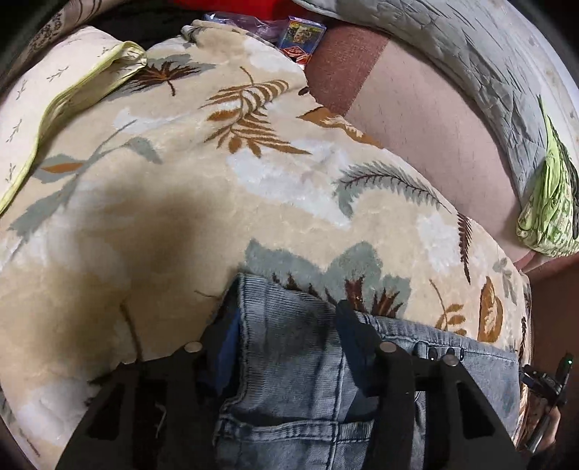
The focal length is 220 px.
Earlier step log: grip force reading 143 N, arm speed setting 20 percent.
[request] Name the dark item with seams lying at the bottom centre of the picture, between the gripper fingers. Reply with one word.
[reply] Denim
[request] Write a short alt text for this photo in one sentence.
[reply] A black gripper reaches toward a piece of dark denim lying on beige fabric printed with leaves.
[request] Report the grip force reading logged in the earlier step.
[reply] 143 N
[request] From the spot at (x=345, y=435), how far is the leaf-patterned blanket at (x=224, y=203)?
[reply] Approximately 157 mm
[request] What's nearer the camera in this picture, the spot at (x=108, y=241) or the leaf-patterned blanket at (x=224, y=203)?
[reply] The spot at (x=108, y=241)
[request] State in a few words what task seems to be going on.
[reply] Handling a denim garment
